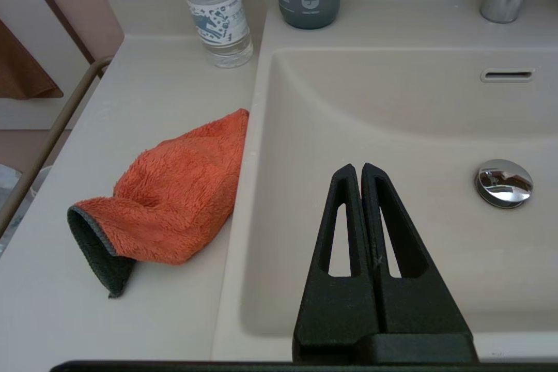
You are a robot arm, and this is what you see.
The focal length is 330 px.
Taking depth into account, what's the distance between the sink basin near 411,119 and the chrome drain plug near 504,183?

15 centimetres

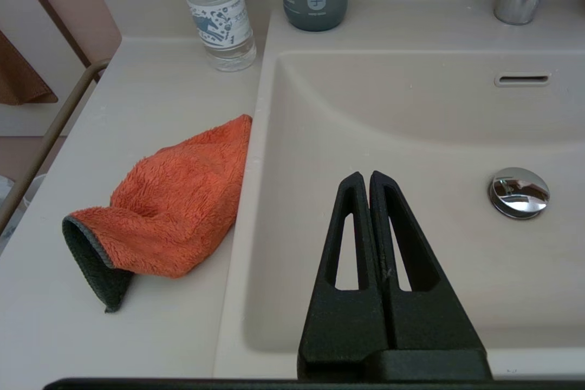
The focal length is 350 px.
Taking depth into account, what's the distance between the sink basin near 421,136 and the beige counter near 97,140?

44 centimetres

